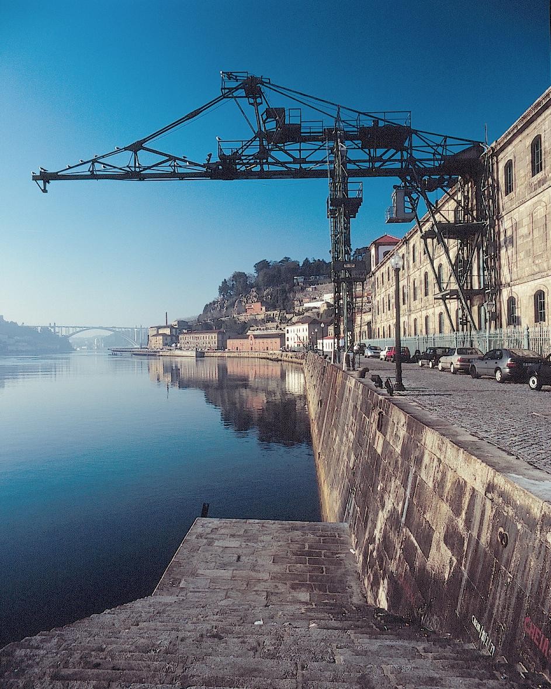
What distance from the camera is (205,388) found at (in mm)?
50875

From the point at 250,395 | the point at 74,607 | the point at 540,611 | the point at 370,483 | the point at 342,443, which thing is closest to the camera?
the point at 540,611

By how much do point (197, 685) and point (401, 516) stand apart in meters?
3.56

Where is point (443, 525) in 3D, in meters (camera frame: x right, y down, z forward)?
(1.68, 1.81, 4.31)

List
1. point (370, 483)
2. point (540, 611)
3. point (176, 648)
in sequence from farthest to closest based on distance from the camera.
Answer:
point (370, 483), point (176, 648), point (540, 611)

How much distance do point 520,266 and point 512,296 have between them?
1609 mm

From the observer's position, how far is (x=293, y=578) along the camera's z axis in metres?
6.95

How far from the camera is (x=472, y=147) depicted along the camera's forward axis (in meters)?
22.7

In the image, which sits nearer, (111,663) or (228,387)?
(111,663)

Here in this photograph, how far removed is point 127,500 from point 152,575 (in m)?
5.30

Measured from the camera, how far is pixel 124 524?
42.9 ft

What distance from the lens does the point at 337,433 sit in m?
13.9

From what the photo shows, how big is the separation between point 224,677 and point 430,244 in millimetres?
34386

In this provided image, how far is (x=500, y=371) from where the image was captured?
15.1m

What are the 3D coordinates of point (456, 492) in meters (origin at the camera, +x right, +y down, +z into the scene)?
(1.76, 1.44, 4.19)

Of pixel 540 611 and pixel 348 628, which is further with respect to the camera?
pixel 348 628

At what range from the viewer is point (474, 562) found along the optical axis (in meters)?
3.61

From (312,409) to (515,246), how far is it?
15.1 meters

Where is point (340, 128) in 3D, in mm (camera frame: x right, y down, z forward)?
(3615, -11895, 23828)

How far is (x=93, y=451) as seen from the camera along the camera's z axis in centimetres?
2181

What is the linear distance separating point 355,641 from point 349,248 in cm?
2487

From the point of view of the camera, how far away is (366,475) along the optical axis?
8.33m

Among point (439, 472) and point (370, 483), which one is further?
point (370, 483)
